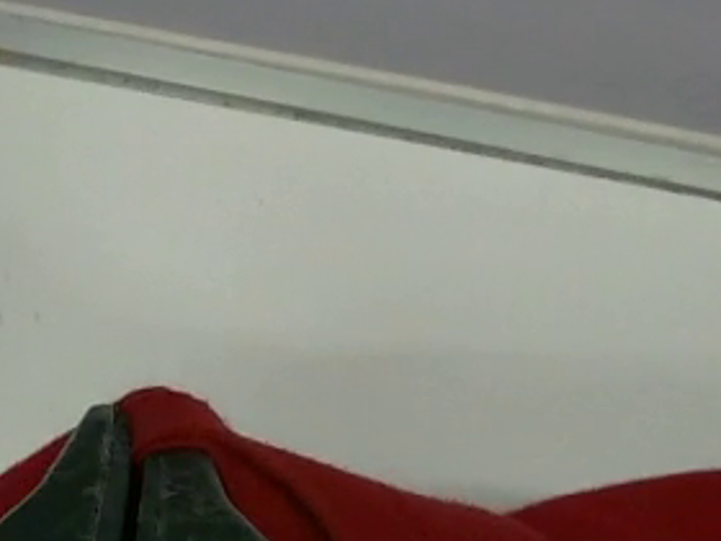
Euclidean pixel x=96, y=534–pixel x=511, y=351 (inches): 16.7
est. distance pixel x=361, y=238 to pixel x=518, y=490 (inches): 5.6
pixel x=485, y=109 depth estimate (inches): 21.8
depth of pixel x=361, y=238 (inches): 20.2
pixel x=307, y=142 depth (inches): 20.8
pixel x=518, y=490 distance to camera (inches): 18.9
